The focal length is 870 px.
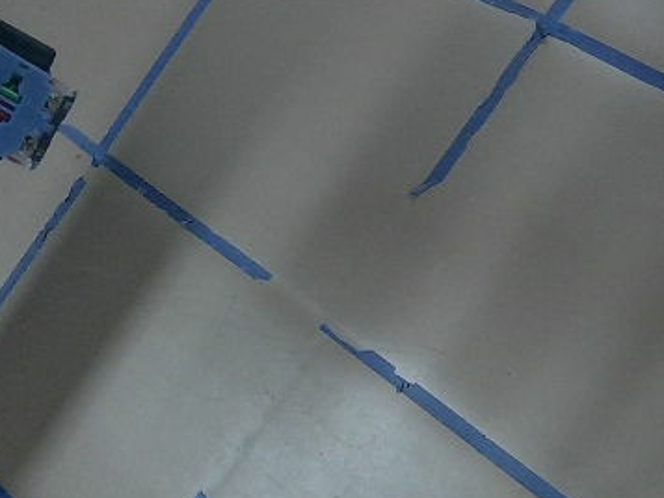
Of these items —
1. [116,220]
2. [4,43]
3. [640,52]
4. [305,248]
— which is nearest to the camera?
[4,43]

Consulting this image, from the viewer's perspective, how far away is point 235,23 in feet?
2.158

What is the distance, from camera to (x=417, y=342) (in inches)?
20.96

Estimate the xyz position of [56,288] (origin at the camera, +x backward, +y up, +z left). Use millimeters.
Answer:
(-656, -30, 205)

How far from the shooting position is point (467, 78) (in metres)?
0.570

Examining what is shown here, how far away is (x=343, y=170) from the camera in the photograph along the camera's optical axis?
588 mm

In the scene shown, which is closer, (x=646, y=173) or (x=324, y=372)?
(x=646, y=173)

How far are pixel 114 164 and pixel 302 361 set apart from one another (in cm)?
22.5

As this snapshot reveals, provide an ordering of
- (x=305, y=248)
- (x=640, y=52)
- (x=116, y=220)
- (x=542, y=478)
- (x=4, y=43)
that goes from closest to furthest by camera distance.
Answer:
(x=4, y=43)
(x=542, y=478)
(x=640, y=52)
(x=305, y=248)
(x=116, y=220)

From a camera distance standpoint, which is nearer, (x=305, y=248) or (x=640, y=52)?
(x=640, y=52)

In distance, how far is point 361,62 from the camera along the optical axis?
60.5cm

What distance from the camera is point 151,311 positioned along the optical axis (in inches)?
24.30

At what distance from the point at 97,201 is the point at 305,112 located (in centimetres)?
17.6

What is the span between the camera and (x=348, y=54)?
0.611m

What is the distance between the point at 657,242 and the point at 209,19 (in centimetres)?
37.0

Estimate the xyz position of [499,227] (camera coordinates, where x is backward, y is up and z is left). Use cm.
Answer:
(-53.3, 1.3, -10.3)

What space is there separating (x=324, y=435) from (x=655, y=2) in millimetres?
337

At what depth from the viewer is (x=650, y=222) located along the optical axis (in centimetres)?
49.7

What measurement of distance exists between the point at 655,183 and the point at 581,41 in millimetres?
106

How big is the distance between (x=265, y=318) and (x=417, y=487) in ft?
0.505

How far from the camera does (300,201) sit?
59.4 cm

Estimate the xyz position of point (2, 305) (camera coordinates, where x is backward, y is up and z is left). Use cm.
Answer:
(-67.2, -4.4, 25.0)

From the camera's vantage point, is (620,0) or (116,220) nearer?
(620,0)
